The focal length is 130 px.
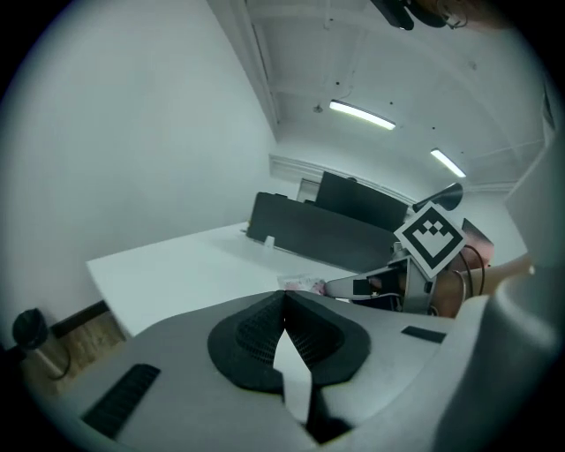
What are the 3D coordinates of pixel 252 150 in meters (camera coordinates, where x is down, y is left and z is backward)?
(-1.317, 0.558, -2.152)

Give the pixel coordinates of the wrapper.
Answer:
[300,283]

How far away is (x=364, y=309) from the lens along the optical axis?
0.220 feet

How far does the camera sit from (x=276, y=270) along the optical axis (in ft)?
1.456

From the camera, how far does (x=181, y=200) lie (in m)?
1.046

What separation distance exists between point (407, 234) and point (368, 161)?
3842 millimetres

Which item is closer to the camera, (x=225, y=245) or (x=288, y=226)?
(x=225, y=245)

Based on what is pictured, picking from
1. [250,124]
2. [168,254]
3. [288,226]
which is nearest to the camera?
[168,254]

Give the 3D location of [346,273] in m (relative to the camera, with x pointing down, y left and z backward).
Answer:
(0.234, -0.302, -0.582)

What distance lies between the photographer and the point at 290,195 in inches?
142.34

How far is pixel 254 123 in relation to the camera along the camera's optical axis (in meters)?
1.924

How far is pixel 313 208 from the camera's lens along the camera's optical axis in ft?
1.948

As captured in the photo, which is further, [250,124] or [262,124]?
[262,124]

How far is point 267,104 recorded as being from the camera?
2220mm

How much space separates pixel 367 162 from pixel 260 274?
3.805 meters

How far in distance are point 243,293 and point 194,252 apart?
0.228 meters

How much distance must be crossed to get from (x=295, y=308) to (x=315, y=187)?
372.1cm

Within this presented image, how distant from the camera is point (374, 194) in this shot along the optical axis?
68.6 cm
